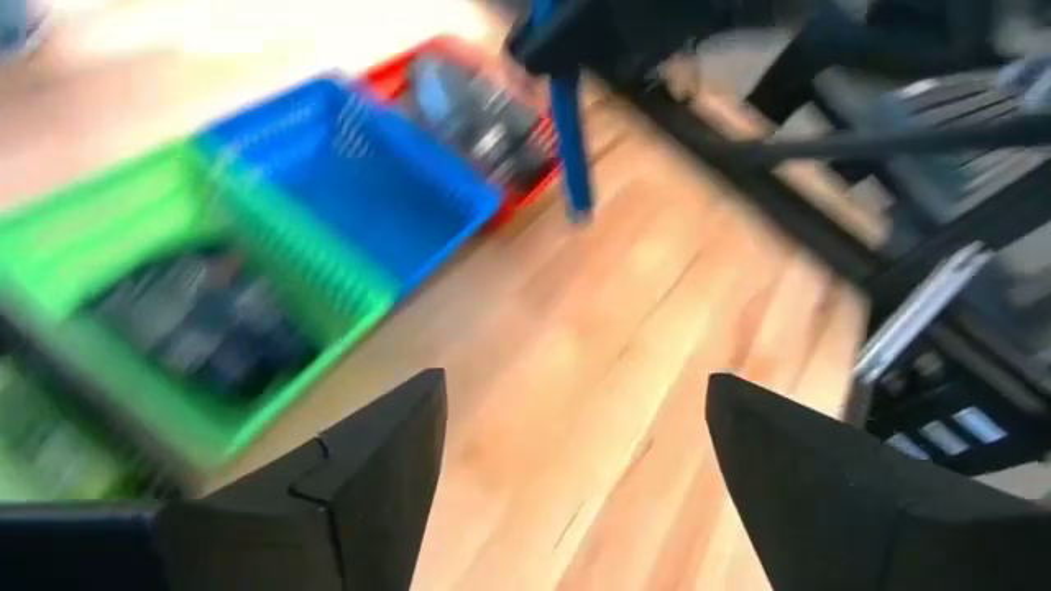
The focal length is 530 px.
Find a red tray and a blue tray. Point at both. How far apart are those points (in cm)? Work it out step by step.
Red tray: pixel (388, 74), depth: about 40.1 cm
Blue tray: pixel (391, 191), depth: about 38.4 cm
Difference across the image: about 9.3 cm
Depth difference = 40.1 - 38.4 = 1.7 cm
Total distance = sqrt(difference across the image^2 + depth difference^2) = sqrt(9.3^2 + 1.7^2) = 9.5 cm
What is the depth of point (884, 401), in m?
0.61
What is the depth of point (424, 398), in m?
0.09
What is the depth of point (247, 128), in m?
0.33
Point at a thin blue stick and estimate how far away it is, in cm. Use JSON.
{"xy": [564, 82], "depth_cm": 18.1}
